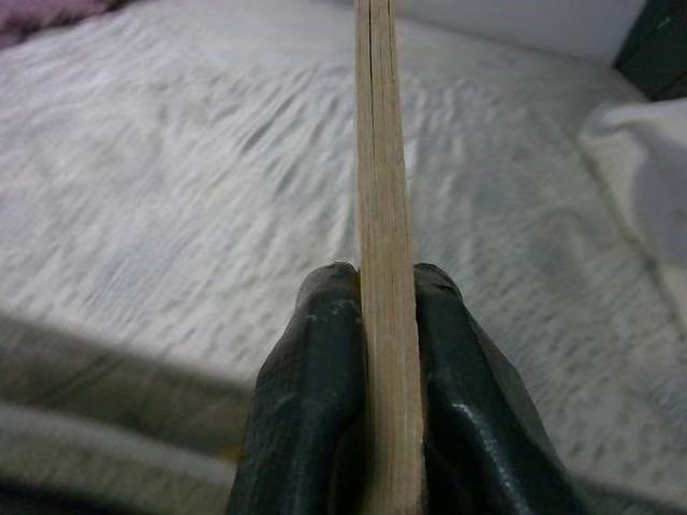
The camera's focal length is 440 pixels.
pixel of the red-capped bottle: Not in frame
distance from the tan book at (377, 214) to the point at (669, 289): 53.5cm
